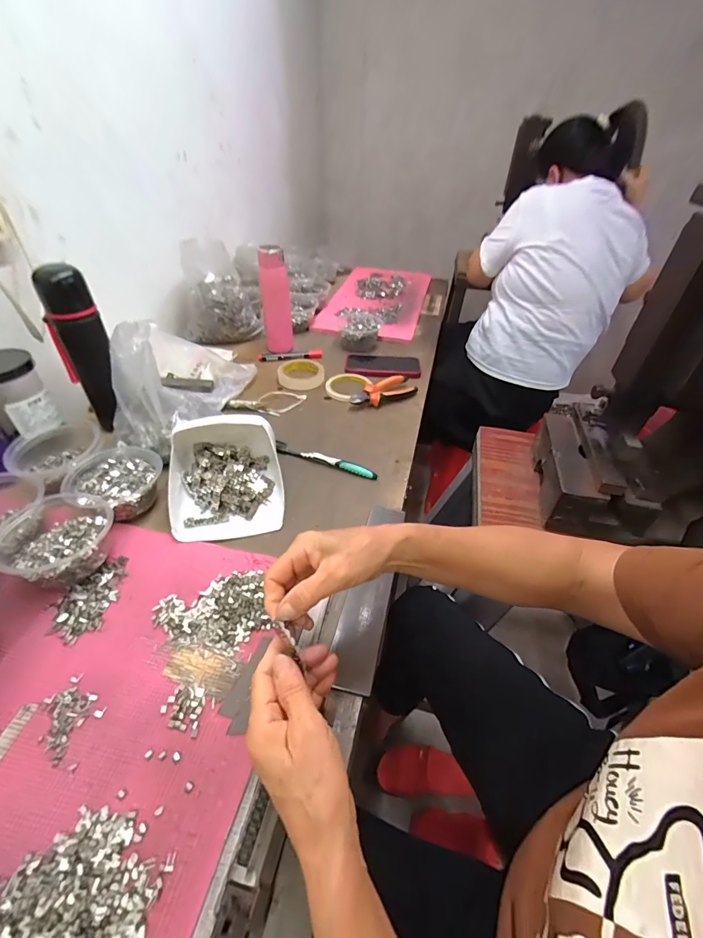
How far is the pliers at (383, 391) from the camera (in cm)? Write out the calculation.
Opposite edges: (349, 399), (416, 386)
True size across the view ≈ 13.7 cm
Size in pixels = √((416 − 349)² + (399 − 386)²) = 68 px
Focal length ≈ 400 px
Distance = focal length × true size / size in pixels = 400 × 13.7 / 68 = 80.6 cm
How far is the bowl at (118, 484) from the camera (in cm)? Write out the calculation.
Opposite edges: (61, 486), (157, 486)
True size across the view ≈ 13.4 cm
Size in pixels = 157 − 61 = 96 px
Distance = focal length × true size / size in pixels = 400 × 13.4 / 96 = 55.8 cm
